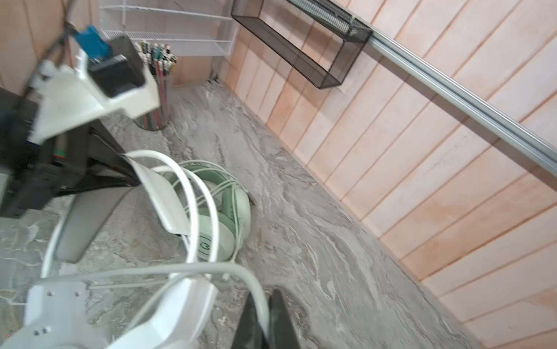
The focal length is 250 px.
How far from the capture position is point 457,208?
1.991 feet

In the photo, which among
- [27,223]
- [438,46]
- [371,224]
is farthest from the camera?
[371,224]

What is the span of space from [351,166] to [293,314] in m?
0.41

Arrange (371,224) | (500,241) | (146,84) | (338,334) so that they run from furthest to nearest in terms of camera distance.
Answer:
(371,224), (500,241), (338,334), (146,84)

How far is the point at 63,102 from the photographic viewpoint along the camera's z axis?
0.17 metres

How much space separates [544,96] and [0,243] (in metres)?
0.94

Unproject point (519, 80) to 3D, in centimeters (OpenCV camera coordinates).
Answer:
(44.1, -16.4, 48.1)

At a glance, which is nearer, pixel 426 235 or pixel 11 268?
pixel 11 268

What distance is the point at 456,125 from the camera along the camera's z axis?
559 mm

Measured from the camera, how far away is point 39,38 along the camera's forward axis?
1.683 feet

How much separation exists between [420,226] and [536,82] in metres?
0.36

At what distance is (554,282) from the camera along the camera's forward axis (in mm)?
544

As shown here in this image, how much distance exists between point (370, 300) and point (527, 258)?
32.7cm

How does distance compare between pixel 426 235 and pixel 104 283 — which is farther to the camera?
pixel 426 235

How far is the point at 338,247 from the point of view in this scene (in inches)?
25.03

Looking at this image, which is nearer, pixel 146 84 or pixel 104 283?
pixel 146 84

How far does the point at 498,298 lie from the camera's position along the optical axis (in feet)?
2.01

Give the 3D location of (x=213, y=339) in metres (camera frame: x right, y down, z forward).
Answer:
(-0.106, 0.246, 0.407)

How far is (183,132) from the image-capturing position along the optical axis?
663mm

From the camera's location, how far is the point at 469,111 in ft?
1.64

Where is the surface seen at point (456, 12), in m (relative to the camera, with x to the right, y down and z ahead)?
(0.349, -0.300, 0.500)

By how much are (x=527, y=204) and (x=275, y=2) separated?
753mm

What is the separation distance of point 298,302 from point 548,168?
0.49 metres
